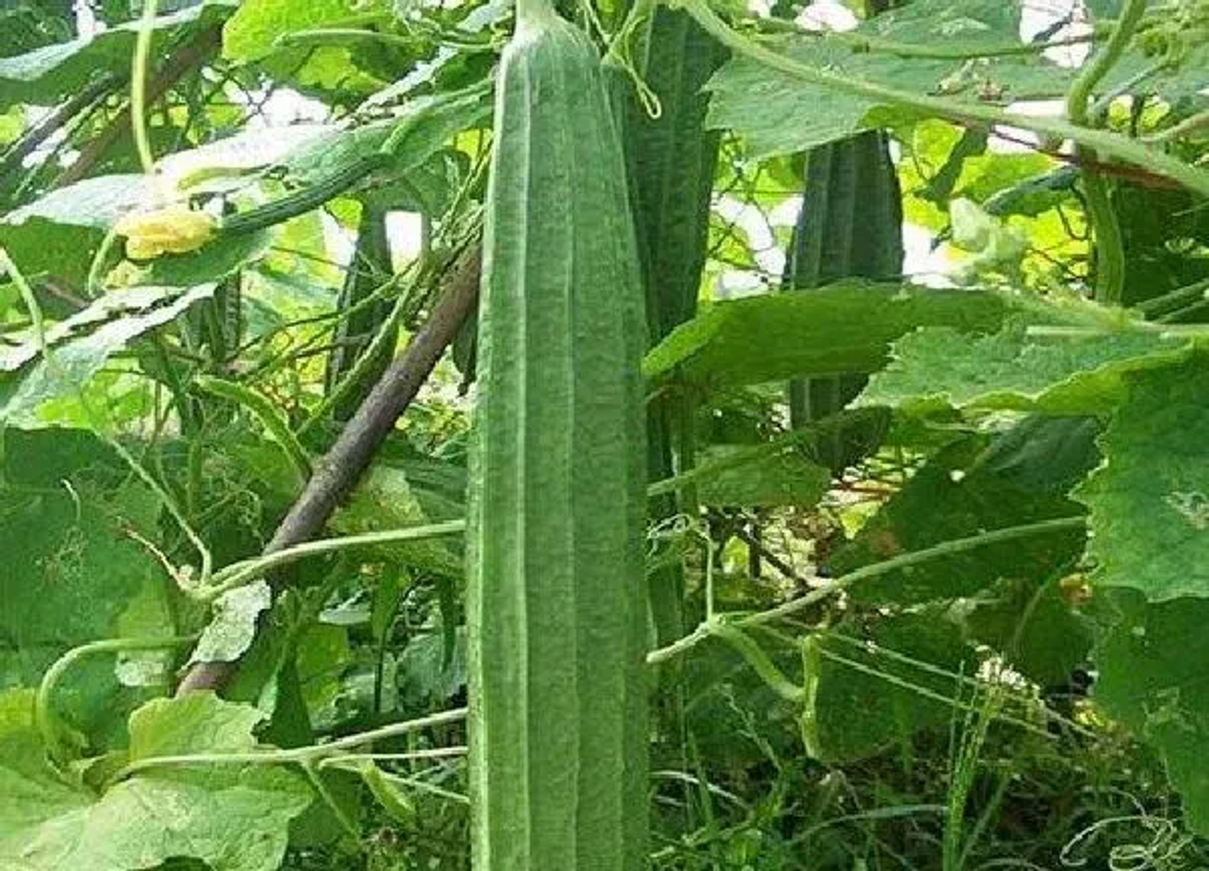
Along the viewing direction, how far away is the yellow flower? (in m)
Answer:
1.83
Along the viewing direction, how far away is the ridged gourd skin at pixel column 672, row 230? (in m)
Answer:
1.92
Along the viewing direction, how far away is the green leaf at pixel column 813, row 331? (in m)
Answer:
1.85
